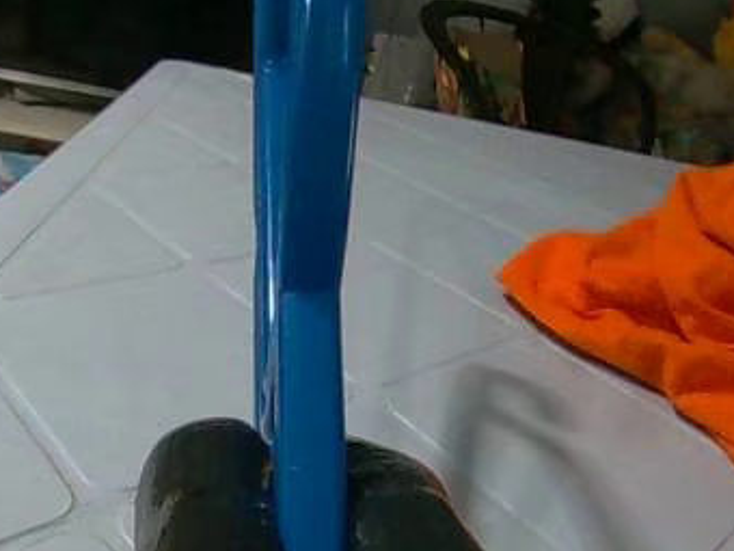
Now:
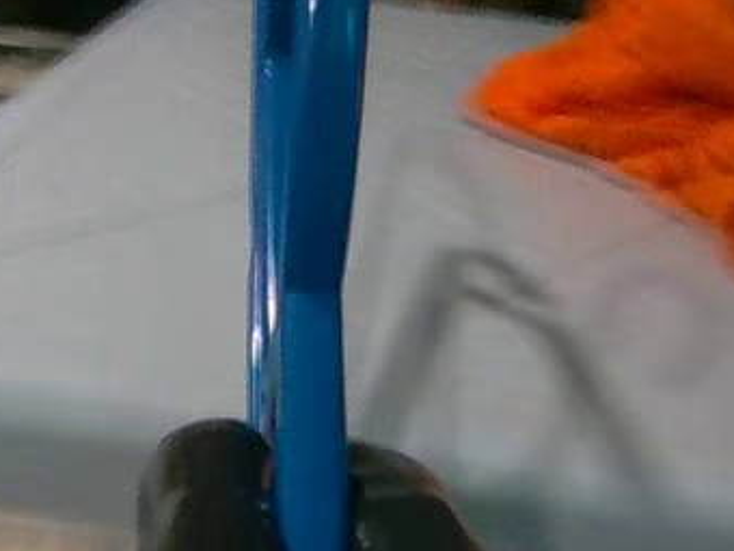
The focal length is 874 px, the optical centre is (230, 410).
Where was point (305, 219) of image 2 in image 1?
on the gripper
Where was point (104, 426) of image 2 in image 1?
out of view
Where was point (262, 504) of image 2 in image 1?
on the gripper
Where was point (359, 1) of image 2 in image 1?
on the gripper
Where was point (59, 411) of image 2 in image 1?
out of view
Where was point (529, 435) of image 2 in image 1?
out of view
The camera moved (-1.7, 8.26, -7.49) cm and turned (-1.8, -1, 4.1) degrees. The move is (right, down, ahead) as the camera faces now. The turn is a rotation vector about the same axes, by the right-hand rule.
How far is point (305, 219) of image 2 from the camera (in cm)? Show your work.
Match in image 1: it moves with the camera, so can't triangulate
Estimated depth ≈ 8.4 cm
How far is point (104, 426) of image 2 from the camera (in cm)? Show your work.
Match in image 1: out of view, so can't triangulate
Estimated depth ≈ 21.7 cm
